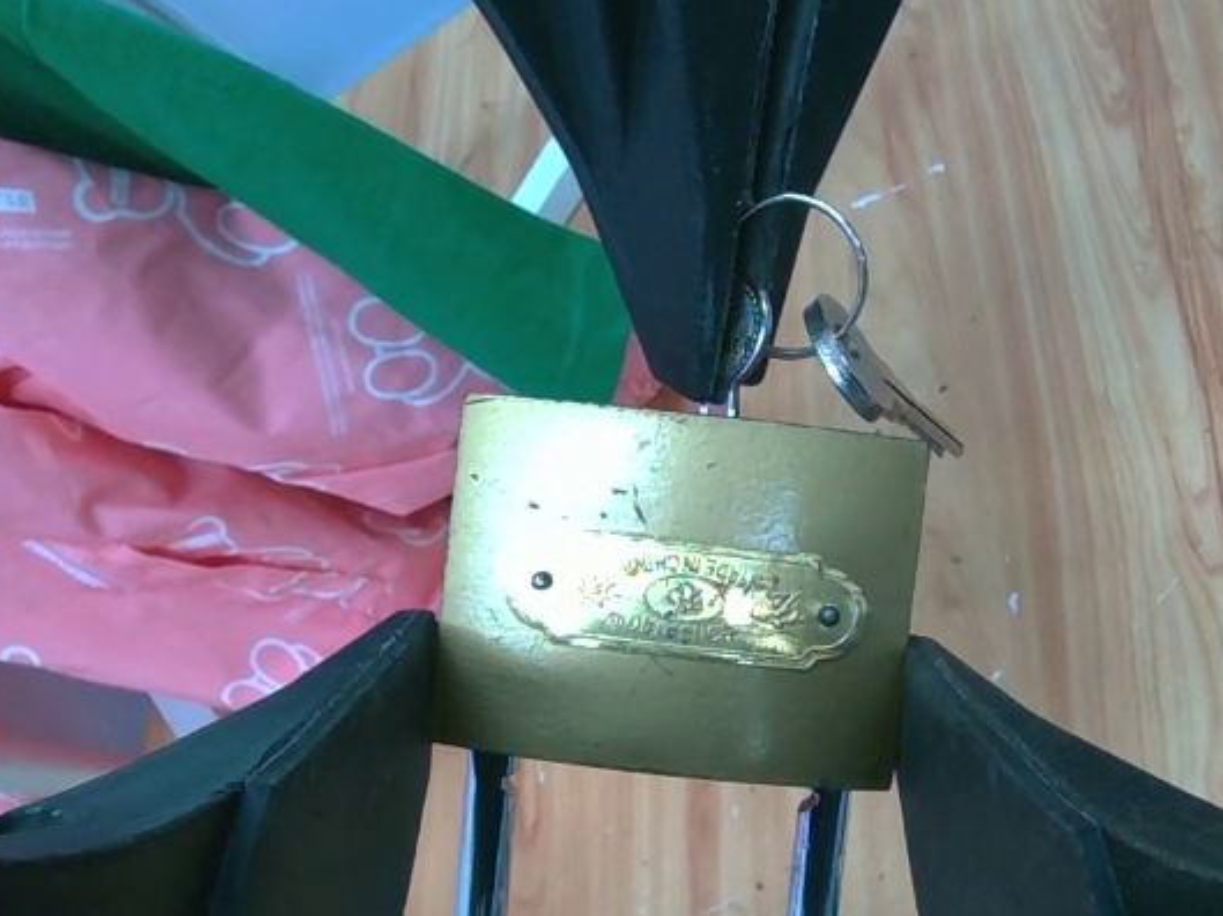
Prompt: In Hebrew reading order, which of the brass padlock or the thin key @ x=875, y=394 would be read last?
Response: the brass padlock

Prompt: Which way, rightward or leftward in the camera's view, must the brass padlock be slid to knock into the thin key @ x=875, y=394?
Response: rightward

